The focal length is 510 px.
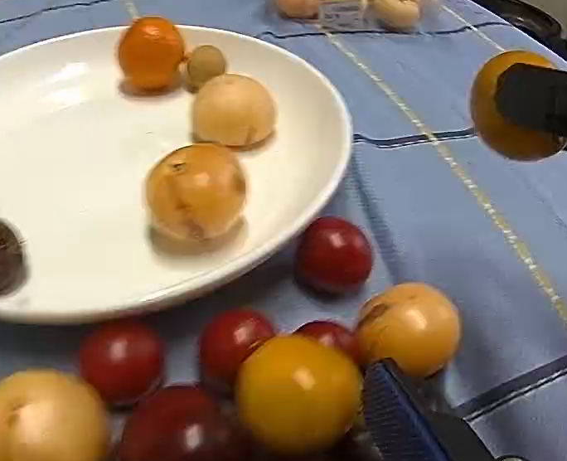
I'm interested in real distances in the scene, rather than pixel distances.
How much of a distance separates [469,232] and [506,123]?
11.3 cm

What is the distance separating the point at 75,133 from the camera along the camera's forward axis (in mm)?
283

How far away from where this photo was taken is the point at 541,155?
155mm

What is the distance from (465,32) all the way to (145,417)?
1.487ft

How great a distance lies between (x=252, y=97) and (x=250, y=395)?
0.569 feet

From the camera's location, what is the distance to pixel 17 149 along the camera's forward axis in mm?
269

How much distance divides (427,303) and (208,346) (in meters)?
0.08

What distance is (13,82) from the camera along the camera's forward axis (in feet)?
0.98

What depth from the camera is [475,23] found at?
0.46 m

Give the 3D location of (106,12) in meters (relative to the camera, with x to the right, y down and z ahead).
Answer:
(-0.167, -0.217, 0.450)

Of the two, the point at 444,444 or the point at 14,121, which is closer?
the point at 444,444

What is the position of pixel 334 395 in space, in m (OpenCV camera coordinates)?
(0.016, 0.047, 0.140)

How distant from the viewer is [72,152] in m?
0.27

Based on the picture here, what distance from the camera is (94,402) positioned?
14.5cm

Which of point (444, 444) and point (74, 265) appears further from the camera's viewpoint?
point (74, 265)

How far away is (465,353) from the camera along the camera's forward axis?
0.20 metres

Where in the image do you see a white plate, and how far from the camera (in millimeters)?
(24,125), 288 millimeters

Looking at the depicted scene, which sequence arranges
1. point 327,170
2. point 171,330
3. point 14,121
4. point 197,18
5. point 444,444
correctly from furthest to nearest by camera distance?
1. point 197,18
2. point 14,121
3. point 327,170
4. point 171,330
5. point 444,444
